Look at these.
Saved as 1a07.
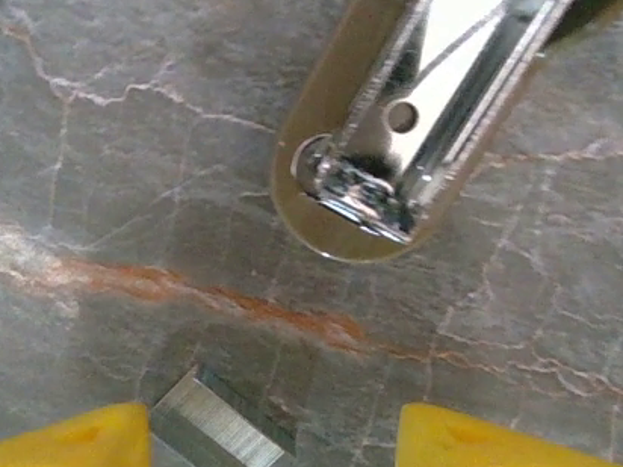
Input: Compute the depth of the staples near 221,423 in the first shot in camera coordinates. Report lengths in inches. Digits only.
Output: 4.1
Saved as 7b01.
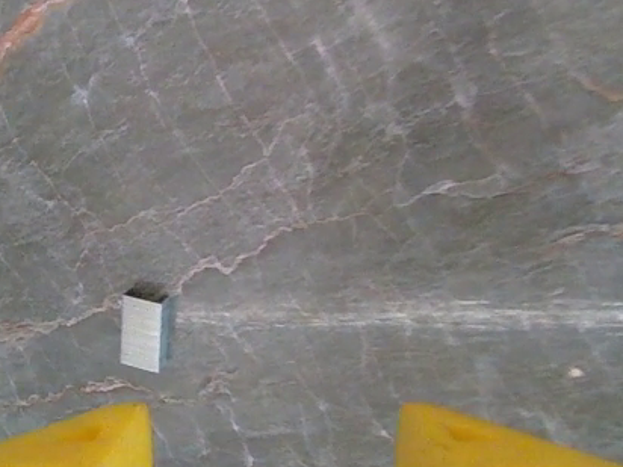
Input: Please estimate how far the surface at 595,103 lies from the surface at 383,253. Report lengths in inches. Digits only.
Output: 2.3
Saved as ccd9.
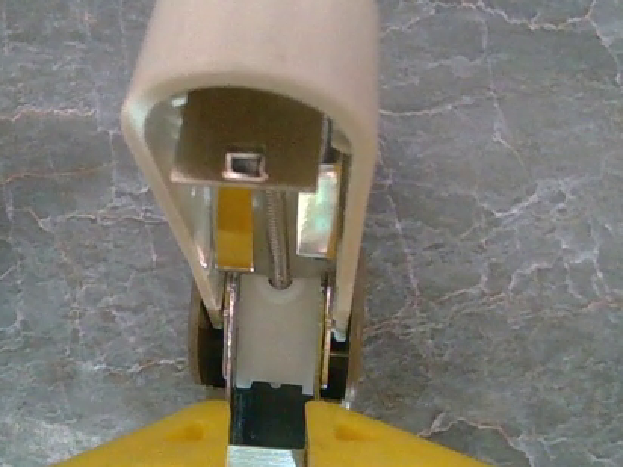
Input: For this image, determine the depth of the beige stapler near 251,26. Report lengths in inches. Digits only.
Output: 1.7
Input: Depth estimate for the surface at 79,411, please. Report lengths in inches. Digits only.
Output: 4.7
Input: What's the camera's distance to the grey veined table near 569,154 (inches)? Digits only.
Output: 4.4
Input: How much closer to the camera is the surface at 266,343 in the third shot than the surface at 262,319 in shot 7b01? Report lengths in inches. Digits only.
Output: 2.8
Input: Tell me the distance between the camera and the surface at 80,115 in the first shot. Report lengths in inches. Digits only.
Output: 3.5
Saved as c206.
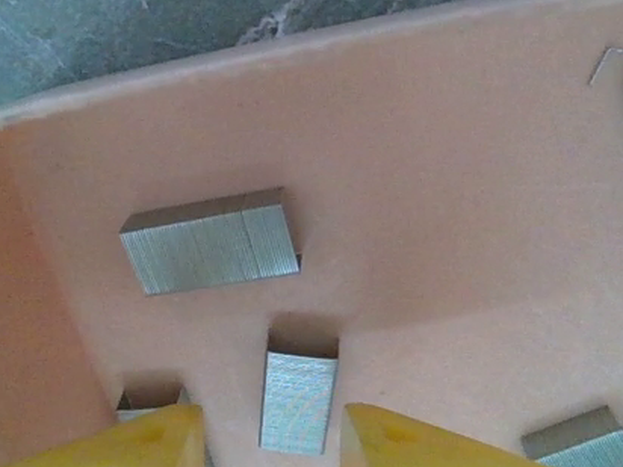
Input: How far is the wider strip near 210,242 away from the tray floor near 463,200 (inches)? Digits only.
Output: 1.6
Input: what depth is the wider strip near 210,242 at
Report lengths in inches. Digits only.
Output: 3.6
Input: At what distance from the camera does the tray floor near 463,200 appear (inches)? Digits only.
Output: 3.6
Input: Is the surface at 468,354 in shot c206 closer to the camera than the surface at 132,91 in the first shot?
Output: no
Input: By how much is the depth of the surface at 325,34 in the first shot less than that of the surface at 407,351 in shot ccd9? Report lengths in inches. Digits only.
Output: 1.1
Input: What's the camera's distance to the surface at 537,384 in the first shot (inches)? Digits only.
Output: 4.1
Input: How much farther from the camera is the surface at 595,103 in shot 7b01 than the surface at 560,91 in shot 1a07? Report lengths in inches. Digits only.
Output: 1.6
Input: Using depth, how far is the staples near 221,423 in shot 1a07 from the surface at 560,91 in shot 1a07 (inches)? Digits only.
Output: 3.1
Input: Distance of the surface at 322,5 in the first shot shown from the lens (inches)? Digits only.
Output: 3.4
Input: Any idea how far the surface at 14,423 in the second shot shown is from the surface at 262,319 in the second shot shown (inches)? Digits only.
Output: 4.1
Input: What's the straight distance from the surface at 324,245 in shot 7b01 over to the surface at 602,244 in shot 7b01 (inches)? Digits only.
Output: 2.6
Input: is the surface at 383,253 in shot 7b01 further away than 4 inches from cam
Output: yes
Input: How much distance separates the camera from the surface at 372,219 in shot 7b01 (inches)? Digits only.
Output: 5.9
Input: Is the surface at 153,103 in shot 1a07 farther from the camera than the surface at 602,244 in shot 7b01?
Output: no
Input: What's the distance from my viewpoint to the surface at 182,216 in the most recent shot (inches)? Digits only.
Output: 3.6
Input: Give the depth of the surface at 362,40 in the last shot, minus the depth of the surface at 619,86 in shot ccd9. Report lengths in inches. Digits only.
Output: -1.2
